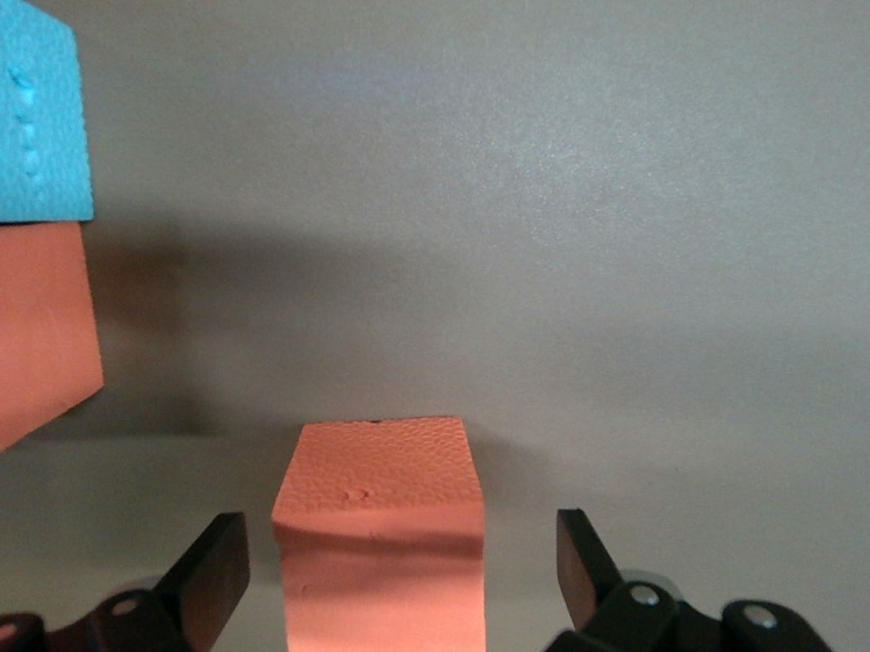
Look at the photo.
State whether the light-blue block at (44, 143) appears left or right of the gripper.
I'm going with left.
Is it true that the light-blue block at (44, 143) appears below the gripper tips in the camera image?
No.
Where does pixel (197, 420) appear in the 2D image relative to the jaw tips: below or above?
In the 2D image, pixel (197, 420) is above the jaw tips.
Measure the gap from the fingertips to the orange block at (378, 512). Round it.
Around 1 inch, I'd say.
